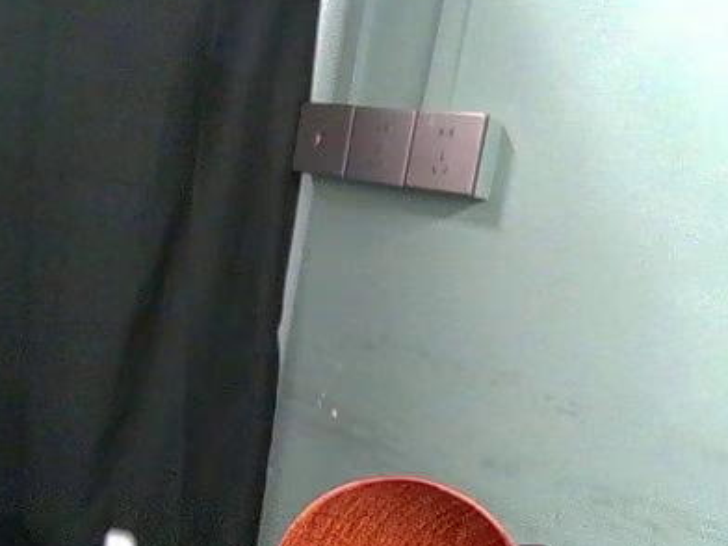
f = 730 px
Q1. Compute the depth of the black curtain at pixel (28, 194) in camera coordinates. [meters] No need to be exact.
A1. 0.78

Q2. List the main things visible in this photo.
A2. Dark curtain, pale green wall, outlet panel, round reddish-orange object

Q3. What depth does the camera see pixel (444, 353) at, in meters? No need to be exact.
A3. 0.83

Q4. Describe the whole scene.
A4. A dark curtain hangs on the left beside a pale green wall. A row of three brownish outlet or switch plates is mounted on the wall near the top. A round reddish-orange object is partly visible at the bottom edge.

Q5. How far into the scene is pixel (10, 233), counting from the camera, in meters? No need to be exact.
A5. 0.77

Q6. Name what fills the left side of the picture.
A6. A dark curtain

